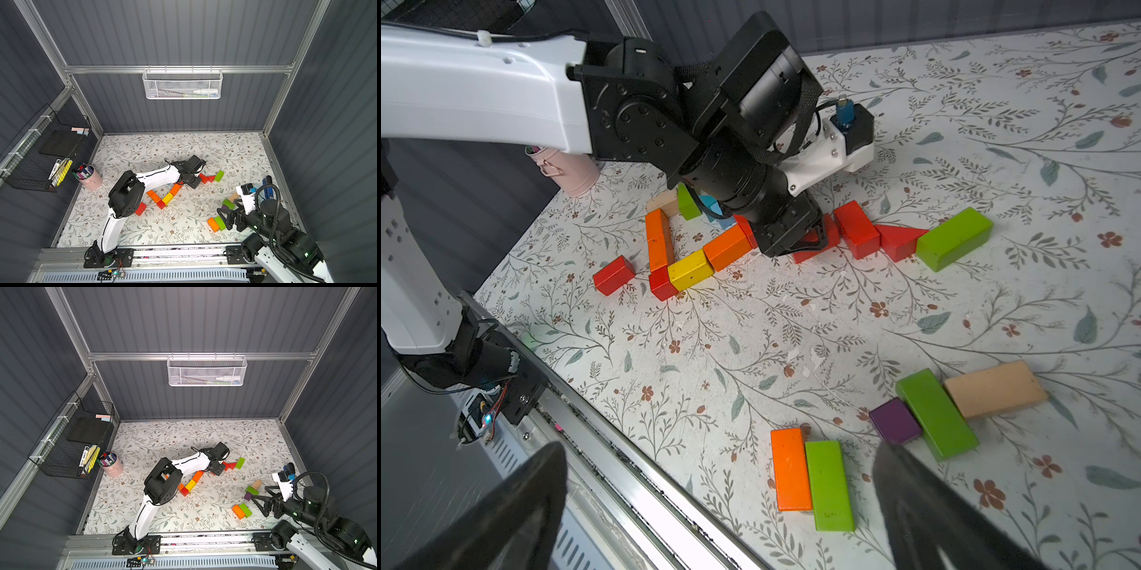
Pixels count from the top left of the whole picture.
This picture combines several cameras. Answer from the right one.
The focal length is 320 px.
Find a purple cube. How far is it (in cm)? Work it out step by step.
Location: (894, 419)
Endpoints: (879, 433), (911, 413)
Apparent span = sqrt((911 - 879)**2 + (433 - 413)**2) = 38 px
Physical span ~ 3.2 cm
Distance from the camera = focal length * physical span / apparent span = 320 * 3.2 / 38 = 26.9 cm
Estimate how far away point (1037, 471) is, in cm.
24.4
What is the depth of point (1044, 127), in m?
0.375
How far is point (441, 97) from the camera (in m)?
0.200
